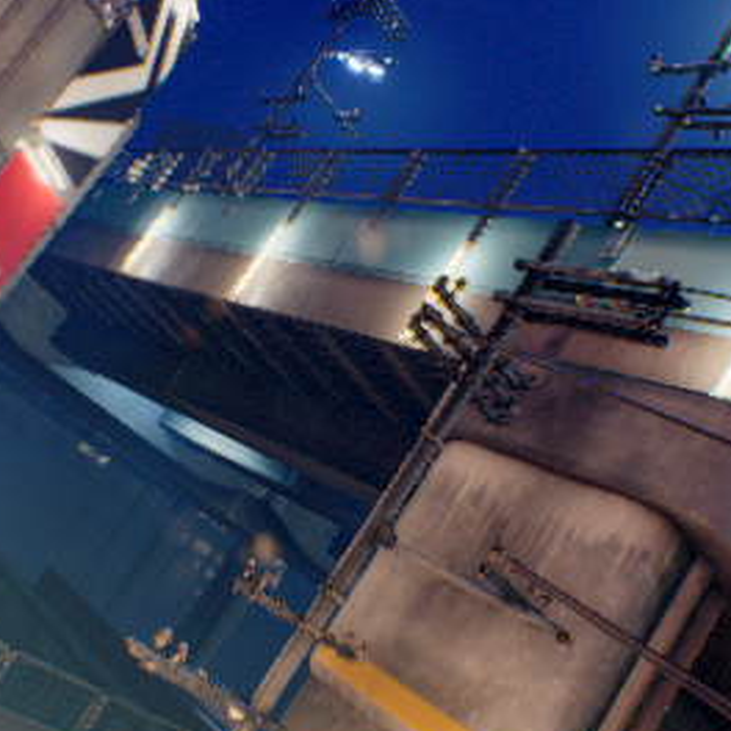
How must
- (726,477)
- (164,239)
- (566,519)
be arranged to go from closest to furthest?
(726,477) → (566,519) → (164,239)

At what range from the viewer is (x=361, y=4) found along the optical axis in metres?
23.2

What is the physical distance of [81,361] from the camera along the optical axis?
101ft

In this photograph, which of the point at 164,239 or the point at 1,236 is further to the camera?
the point at 164,239

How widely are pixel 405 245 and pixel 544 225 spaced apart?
264 cm

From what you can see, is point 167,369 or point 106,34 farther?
point 167,369

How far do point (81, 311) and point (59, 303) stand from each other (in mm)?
888

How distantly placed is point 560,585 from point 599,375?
2526 millimetres

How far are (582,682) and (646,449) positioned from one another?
2453 mm

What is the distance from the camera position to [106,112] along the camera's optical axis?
17622mm

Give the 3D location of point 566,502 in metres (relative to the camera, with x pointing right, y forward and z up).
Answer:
(2.11, 9.54, -1.50)

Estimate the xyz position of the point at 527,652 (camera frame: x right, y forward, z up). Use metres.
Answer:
(1.58, 8.74, -2.87)

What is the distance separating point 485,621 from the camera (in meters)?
9.21

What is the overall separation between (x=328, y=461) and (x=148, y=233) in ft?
25.5

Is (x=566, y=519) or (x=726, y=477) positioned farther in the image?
(x=566, y=519)

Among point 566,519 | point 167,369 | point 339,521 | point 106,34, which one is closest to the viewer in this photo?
point 566,519

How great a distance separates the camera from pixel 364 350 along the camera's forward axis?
645 inches

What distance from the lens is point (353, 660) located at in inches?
351

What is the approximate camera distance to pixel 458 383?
8.97 m

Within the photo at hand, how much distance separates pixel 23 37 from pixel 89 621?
64.6ft

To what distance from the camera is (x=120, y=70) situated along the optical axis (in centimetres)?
1727

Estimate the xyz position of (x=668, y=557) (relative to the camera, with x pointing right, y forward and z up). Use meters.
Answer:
(2.95, 8.80, -1.92)

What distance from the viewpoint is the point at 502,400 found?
9.62 metres
